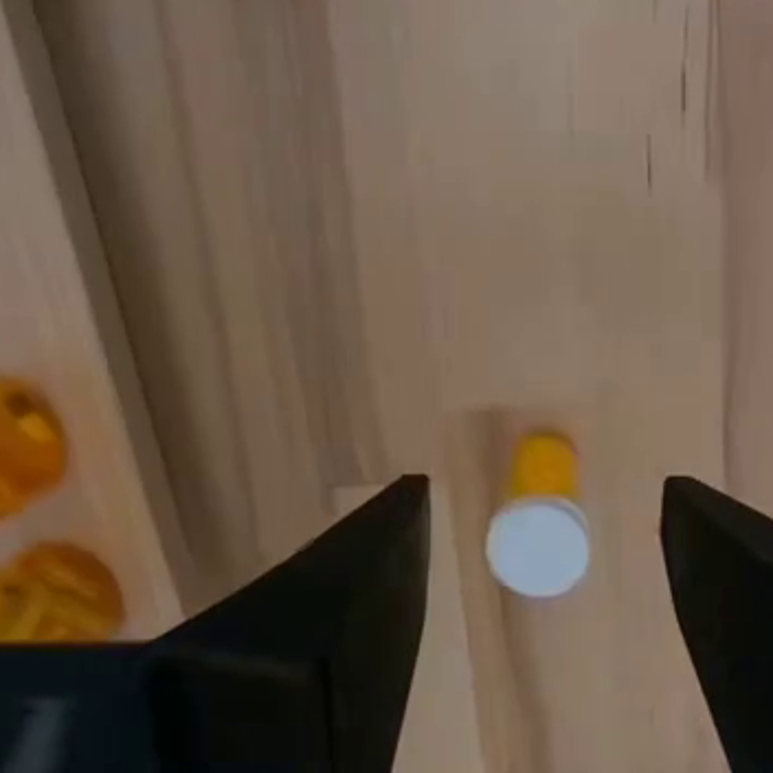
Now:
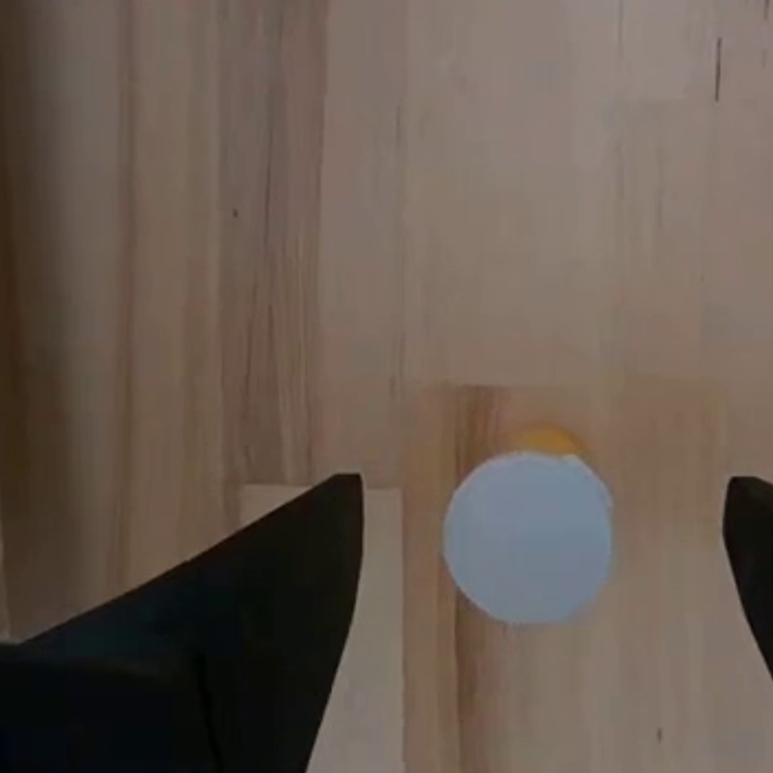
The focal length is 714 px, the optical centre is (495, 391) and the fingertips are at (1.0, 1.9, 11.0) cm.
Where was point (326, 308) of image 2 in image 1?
[375, 360]
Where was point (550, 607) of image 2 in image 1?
[557, 584]
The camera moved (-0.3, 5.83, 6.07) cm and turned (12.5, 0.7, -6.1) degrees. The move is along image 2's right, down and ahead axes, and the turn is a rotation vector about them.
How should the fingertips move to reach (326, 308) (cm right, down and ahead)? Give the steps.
In image 1: (375, 360)
Lens distortion: small
With the camera's turn undone = (375, 360) rotated by (-12.5, -0.7, 6.1) degrees = (360, 504)
Shift in y = 504 - 308 = 196 px
Pixels from centre = 504 - 391 = 113 px
Depth = (focal length · move down - pixels from centre · move ahead) / shift = (714 · 5.83 - 113 · 6.07) / 196 = (4162.62 - 685.91) / 196 = 3476.71 / 196 = 17.7 cm
Right of the camera = (x - centre x) · depth / focal length = (326 - 495) · 17.7 / 714 = -4.2 cm
Down from the camera = (y - centre y) · depth / focal length = (308 - 391) · 17.7 / 714 = -2.1 cm
Offset = (right, down, depth) - fingertips = (-4.2, -2.1, 17.7) - (1.0, 1.9, 11.0) = (-5.2, -4.0, 6.7) cm
Would the fingertips close on that exact spot? no
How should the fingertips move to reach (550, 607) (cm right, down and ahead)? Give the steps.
In image 1: (557, 584)
Lens distortion: small
With the camera's turn undone = (557, 584) rotated by (-12.5, -0.7, 6.1) degrees = (522, 770)
Shift in y = 770 - 607 = 163 px
Pixels from centre = 770 - 391 = 379 px
Depth = (focal length · move down - pixels from centre · move ahead) / shift = (714 · 5.83 - 379 · 6.07) / 163 = (4162.62 - 2300.53) / 163 = 1862.09 / 163 = 11.4 cm
Right of the camera = (x - centre x) · depth / focal length = (550 - 495) · 11.4 / 714 = 0.9 cm
Down from the camera = (y - centre y) · depth / focal length = (607 - 391) · 11.4 / 714 = 3.4 cm
Offset = (right, down, depth) - fingertips = (0.9, 3.4, 11.4) - (1.0, 1.9, 11.0) = (-0.1, 1.5, 0.4) cm
Would the fingertips close on that exact spot? maybe
